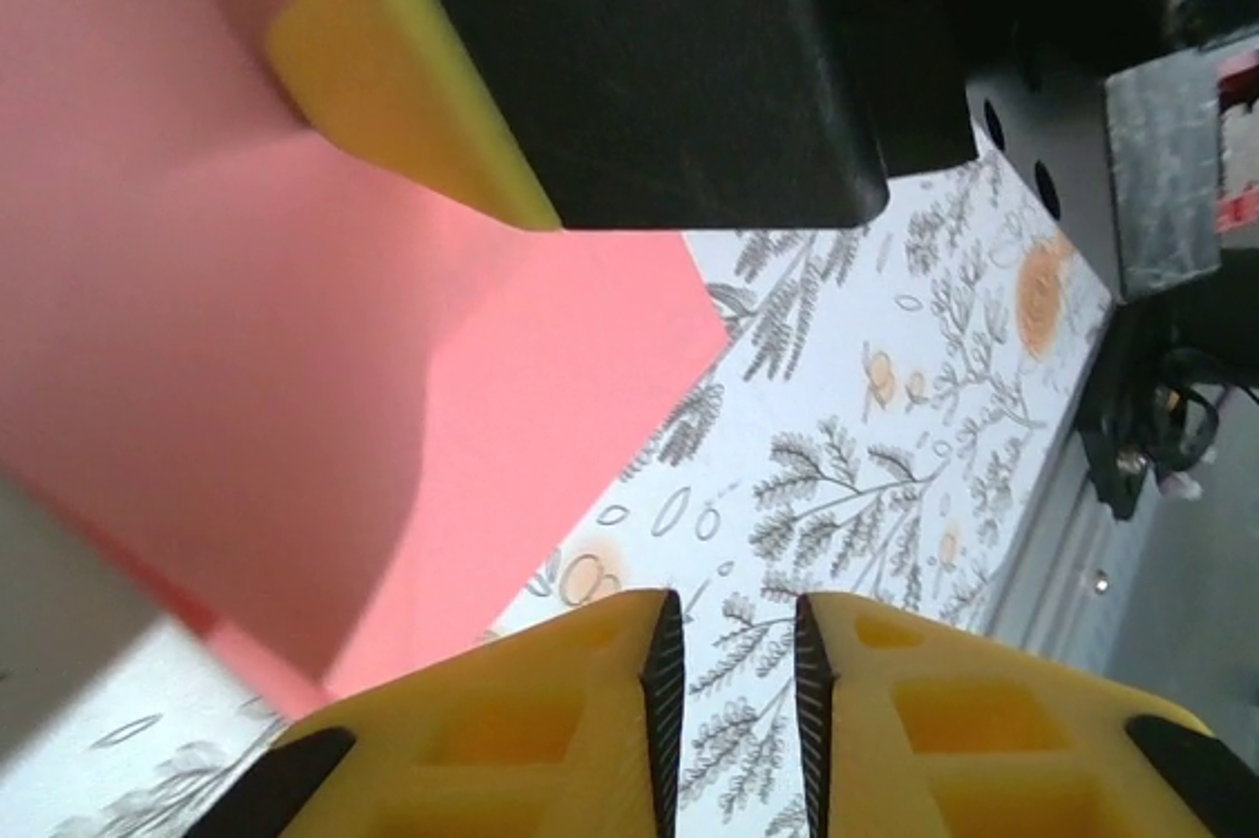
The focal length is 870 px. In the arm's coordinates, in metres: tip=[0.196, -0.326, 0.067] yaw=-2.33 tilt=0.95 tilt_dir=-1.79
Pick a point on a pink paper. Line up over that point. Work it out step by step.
Pink paper: at (329, 398)
Spot straight below the gripper: (457, 542)
Offset right in the image ≈ -0.019 m
Offset up in the image ≈ 0.023 m
Image right, in the arm's axes = (cos(yaw), sin(yaw)) = (cos(-2.33), sin(-2.33)) = (-0.688, -0.725)
Image up, in the arm's axes = (-sin(yaw), cos(yaw)) = (0.725, -0.688)
Move = offset right × image right + offset up × image up = -0.019 × (-0.688, -0.725) + 0.023 × (0.725, -0.688) = (0.030, -0.002) m
Goal = tip + move = (0.196, -0.326) + (0.030, -0.002) = (0.226, -0.328) m
Distance to move = √(0.030² + (-0.002)²) = 0.030 m
Lined up to begin with (within 0.02 m)? 0.030 ≥ 0.02, so no
